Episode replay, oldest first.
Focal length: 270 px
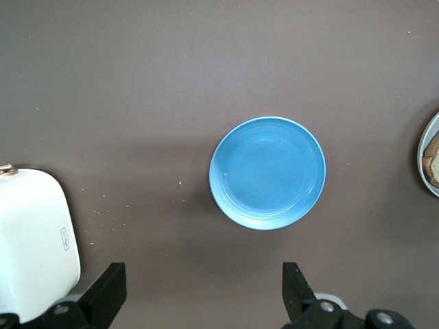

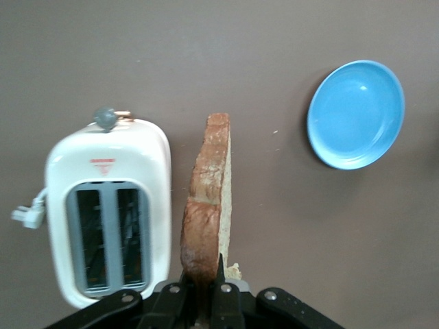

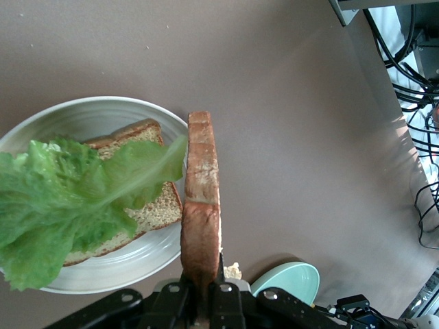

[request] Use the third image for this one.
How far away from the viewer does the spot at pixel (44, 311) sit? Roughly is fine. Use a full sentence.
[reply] The distance from the camera to the spot at pixel (44, 311) comes out to 28cm.
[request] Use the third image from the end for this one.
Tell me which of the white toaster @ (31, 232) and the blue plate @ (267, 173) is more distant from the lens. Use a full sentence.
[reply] Comparing the blue plate @ (267, 173) and the white toaster @ (31, 232), the more distant object is the blue plate.
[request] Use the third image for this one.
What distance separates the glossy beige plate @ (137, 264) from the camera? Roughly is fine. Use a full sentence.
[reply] The estimated depth of the glossy beige plate @ (137, 264) from the camera is 29cm.
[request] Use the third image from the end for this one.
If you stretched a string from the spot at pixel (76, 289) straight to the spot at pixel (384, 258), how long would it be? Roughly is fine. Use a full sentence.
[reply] Measured point to point, the spot at pixel (76, 289) and the spot at pixel (384, 258) are 61cm apart.
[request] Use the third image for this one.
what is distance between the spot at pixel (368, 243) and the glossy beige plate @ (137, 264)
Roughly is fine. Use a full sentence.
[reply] The distance of the spot at pixel (368, 243) from the glossy beige plate @ (137, 264) is about 55cm.
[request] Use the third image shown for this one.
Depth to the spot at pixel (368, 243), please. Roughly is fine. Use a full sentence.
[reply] From where the picture was taken, the spot at pixel (368, 243) is about 62cm away.
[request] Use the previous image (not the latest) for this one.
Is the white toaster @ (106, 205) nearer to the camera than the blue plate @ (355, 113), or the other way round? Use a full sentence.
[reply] Of the blue plate @ (355, 113) and the white toaster @ (106, 205), the lower depth value goes to the white toaster.
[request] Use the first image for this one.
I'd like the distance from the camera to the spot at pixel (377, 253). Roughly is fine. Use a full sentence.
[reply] The depth of the spot at pixel (377, 253) is 53cm.
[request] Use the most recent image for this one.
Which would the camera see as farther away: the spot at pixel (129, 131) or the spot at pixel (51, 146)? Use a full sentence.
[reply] Of the spot at pixel (129, 131) and the spot at pixel (51, 146), the one farther from the camera is the spot at pixel (129, 131).
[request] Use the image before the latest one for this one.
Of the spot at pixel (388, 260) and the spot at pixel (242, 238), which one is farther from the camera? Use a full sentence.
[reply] For the spot at pixel (242, 238) versus the spot at pixel (388, 260), the deeper object is the spot at pixel (388, 260).
